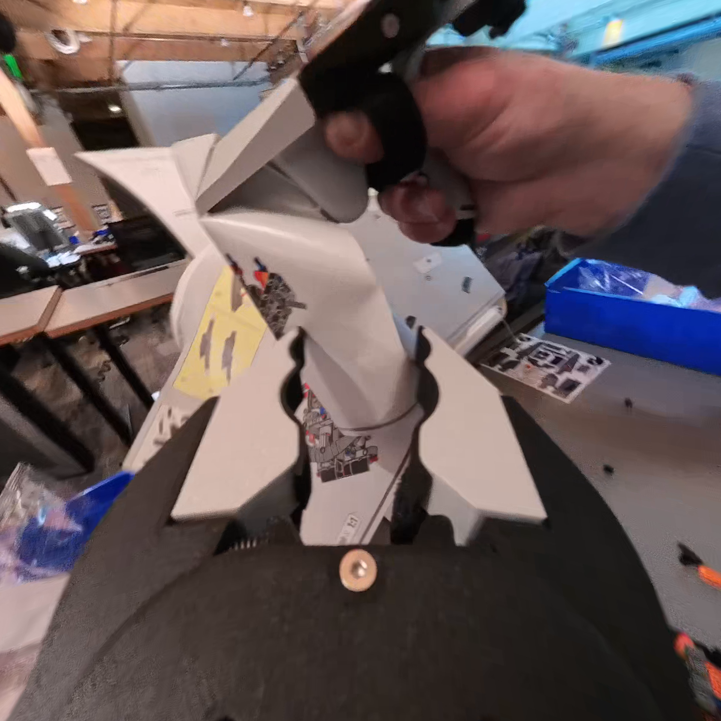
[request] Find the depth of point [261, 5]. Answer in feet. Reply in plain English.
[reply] The camera's distance to point [261, 5] comes out to 15.6 feet.
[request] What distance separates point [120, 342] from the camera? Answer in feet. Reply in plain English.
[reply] Measured from the camera, point [120, 342] is 9.3 feet away.
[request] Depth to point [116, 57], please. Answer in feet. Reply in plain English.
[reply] Seen from the camera, point [116, 57] lies at a depth of 15.6 feet.
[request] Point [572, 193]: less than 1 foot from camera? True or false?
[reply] True
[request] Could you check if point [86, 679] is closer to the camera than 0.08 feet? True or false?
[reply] False
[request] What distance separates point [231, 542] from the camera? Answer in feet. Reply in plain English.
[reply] The camera depth at point [231, 542] is 0.2 feet.
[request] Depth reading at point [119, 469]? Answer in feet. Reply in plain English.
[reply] The image puts point [119, 469] at a depth of 5.0 feet.
